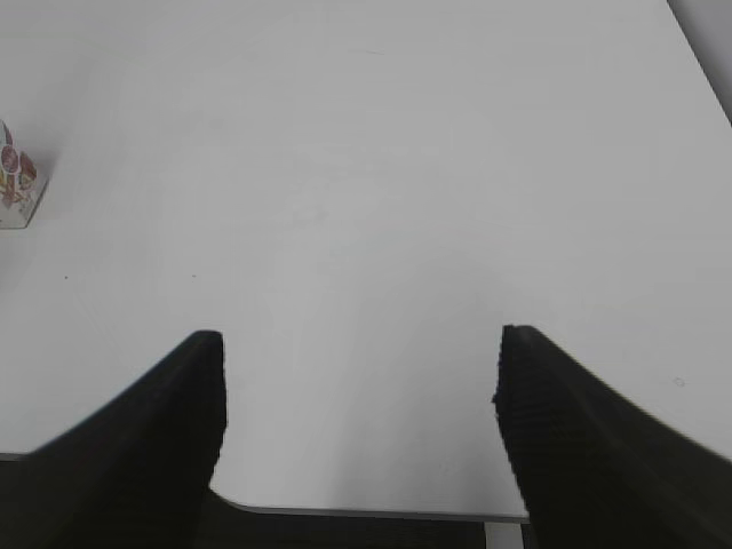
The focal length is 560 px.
Guess how far the surface at (332, 361) is from the lens.
about 36.1 centimetres
More than 80 centimetres between the camera and the surface at (213, 117)? Answer yes or no.
no
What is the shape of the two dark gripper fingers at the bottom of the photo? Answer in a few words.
Wedge-like, slanting inwards
the surface at (399, 260) vs the surface at (320, 452), which is further away
the surface at (399, 260)
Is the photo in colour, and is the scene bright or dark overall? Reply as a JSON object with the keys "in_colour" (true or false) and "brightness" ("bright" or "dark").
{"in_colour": true, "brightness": "bright"}
what is distance of the spot near (15, 182) to the camera
about 40.1 centimetres
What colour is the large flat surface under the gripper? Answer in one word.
White
